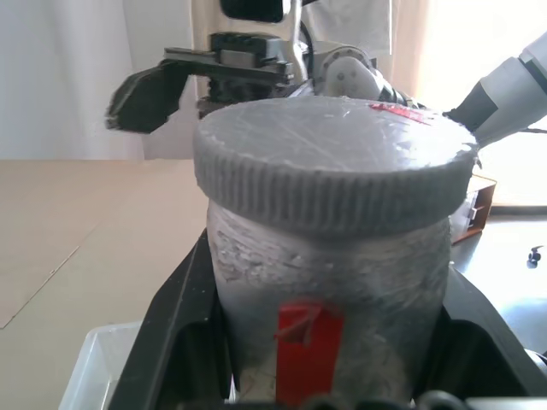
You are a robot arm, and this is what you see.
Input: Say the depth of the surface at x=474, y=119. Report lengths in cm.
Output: roughly 33.3 cm
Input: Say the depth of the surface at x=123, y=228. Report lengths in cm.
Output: roughly 46.0 cm
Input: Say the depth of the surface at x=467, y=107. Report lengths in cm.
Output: roughly 33.9 cm
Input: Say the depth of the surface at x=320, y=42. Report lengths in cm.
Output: roughly 27.9 cm
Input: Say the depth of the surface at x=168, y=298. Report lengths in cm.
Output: roughly 6.4 cm
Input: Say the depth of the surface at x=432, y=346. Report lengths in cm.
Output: roughly 6.6 cm
